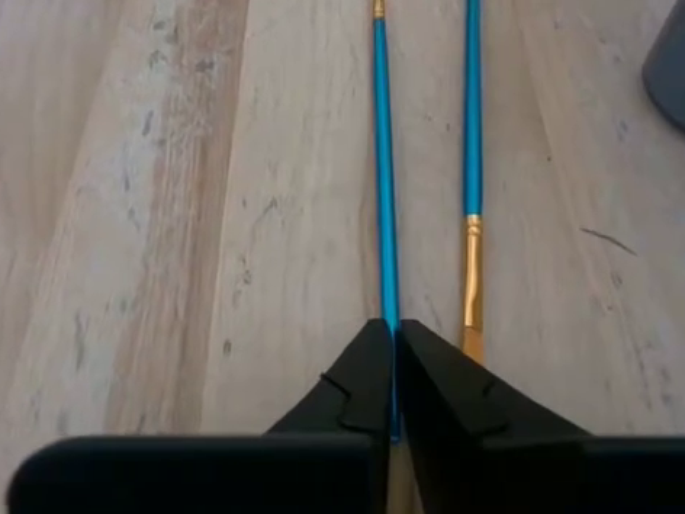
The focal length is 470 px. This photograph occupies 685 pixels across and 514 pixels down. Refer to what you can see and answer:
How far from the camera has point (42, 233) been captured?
0.366ft

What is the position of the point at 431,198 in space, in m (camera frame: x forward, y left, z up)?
(0.113, -0.022, 0.014)

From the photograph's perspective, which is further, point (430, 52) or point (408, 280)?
point (430, 52)

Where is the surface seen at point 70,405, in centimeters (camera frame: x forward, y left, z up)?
(9.7, 5.6, -3.1)

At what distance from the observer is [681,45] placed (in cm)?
11.7

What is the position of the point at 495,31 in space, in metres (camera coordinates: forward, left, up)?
(0.134, -0.044, 0.065)

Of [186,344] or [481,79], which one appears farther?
[481,79]

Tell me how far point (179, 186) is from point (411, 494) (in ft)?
0.284

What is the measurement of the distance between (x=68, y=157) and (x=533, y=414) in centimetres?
12.0

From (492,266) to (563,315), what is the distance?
1.9 cm

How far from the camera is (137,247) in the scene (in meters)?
0.109

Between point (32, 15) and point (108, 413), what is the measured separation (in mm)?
120

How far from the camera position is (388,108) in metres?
0.122

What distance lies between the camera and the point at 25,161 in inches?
4.69

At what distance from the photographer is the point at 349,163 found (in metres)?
0.117

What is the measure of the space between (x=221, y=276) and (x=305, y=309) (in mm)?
21

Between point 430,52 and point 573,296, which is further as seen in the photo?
point 430,52

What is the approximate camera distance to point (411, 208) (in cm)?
11.2

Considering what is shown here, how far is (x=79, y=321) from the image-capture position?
0.103 metres

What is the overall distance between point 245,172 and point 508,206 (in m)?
0.064

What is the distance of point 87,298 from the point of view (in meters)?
0.105
